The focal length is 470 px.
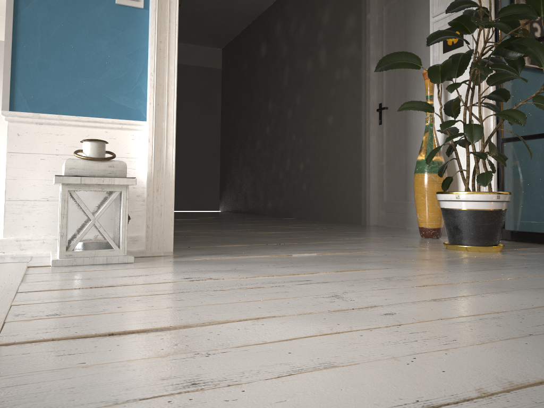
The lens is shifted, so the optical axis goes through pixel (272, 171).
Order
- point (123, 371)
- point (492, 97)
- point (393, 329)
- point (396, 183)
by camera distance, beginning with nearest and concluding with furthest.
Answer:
1. point (123, 371)
2. point (393, 329)
3. point (492, 97)
4. point (396, 183)

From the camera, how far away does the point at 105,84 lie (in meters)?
2.10

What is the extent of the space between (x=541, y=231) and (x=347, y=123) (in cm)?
237

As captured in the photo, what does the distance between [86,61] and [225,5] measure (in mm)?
5023

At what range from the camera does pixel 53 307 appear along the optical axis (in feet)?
3.48

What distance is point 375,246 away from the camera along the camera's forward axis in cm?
252

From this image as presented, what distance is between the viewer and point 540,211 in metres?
2.77

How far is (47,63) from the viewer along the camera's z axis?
2.01 m

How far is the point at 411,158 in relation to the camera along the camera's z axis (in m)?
4.11

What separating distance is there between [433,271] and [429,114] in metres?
1.67

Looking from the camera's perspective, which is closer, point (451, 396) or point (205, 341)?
point (451, 396)

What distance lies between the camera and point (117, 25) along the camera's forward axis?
214cm

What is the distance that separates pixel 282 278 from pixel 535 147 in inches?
82.1

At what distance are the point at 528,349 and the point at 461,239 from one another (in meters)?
1.63

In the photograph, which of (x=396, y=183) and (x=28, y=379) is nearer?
(x=28, y=379)

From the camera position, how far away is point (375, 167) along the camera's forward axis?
455cm

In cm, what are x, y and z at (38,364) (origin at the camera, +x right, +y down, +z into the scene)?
(-36, 29, 72)

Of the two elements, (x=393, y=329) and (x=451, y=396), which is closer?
(x=451, y=396)

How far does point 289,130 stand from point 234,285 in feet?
15.7

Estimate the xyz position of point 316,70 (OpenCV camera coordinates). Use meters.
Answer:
(0.52, -1.17, 5.44)

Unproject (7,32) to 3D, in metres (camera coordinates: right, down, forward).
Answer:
(-1.09, -0.58, 1.95)

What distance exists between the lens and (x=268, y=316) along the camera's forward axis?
39.6 inches

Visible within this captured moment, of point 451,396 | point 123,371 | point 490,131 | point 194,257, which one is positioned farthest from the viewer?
point 490,131
